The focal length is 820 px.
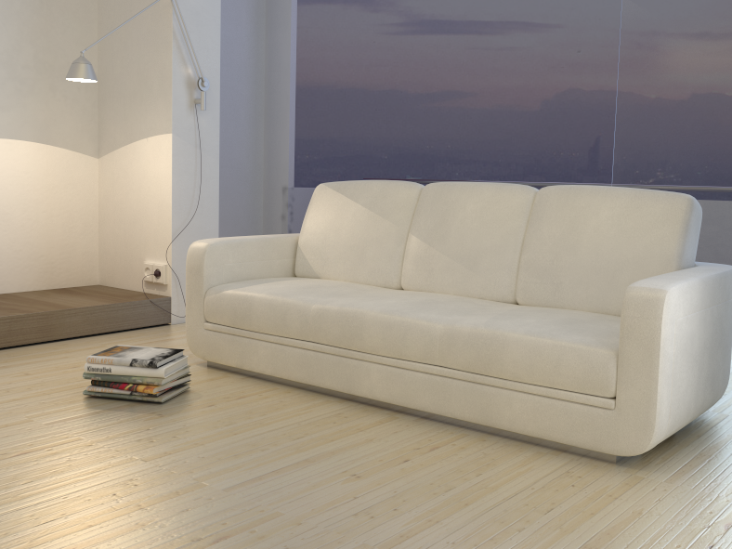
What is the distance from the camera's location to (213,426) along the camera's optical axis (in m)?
2.83

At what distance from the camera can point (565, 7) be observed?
10.8 metres

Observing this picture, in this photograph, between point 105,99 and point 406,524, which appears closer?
point 406,524

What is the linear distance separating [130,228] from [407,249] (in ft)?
6.60

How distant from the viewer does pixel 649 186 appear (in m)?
5.56

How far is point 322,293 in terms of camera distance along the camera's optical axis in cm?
345

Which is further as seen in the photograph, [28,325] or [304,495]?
[28,325]

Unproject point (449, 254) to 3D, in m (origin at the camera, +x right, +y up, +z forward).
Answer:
(0.35, 0.08, 3.51)

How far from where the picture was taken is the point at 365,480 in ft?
7.75

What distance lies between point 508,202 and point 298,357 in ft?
3.53

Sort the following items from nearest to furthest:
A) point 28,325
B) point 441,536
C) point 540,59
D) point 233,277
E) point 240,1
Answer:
point 441,536, point 233,277, point 28,325, point 240,1, point 540,59

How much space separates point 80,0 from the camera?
192 inches

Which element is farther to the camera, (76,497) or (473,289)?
(473,289)

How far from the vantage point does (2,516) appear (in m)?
2.06

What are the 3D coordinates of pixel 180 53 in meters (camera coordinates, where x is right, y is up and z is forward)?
(-1.04, 1.24, 4.61)

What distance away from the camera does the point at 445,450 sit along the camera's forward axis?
8.69 feet

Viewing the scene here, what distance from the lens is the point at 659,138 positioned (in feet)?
18.0

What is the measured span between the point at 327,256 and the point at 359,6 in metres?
7.62

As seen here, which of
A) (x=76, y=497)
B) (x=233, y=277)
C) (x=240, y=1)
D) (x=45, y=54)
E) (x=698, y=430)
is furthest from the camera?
(x=240, y=1)

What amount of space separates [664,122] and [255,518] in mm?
4389

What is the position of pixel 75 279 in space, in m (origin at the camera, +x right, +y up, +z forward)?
(-1.76, -0.03, 5.02)

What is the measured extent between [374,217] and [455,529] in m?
1.99

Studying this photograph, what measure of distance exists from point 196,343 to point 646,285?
2.05 meters
